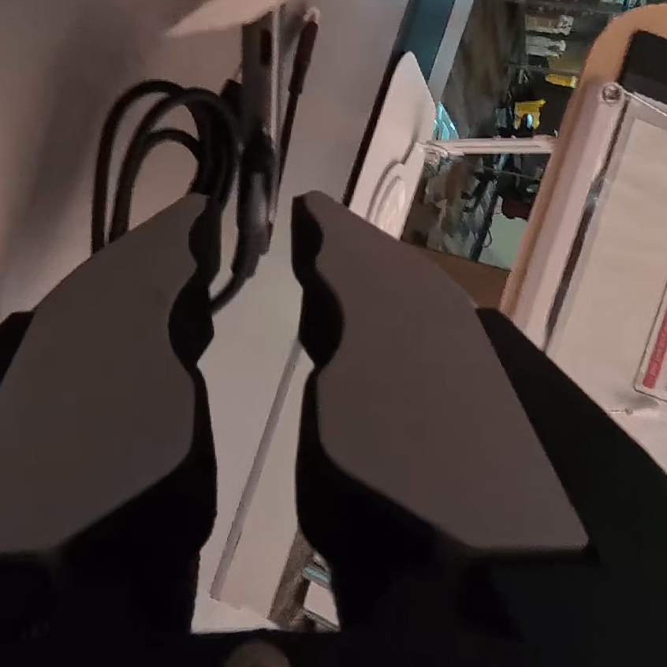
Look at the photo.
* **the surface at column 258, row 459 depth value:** 45 cm
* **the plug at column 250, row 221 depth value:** 15 cm
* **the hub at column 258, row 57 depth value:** 13 cm
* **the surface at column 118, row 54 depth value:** 19 cm
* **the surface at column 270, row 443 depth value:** 47 cm
